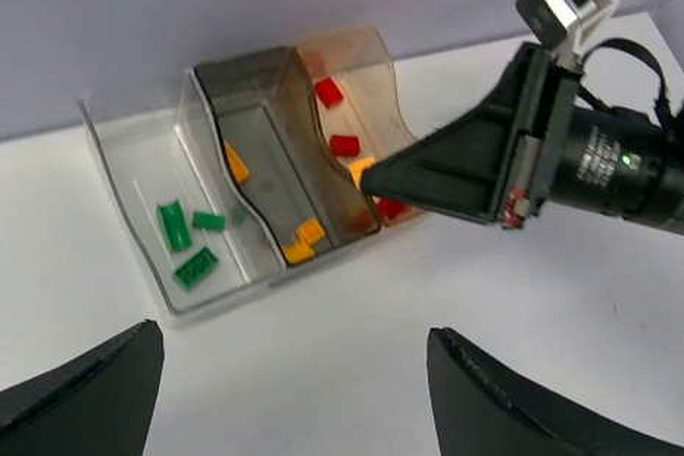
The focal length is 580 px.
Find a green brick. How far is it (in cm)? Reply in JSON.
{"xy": [197, 266], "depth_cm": 41.8}
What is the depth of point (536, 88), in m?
0.303
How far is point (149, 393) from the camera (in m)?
0.140
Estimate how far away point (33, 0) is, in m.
0.303
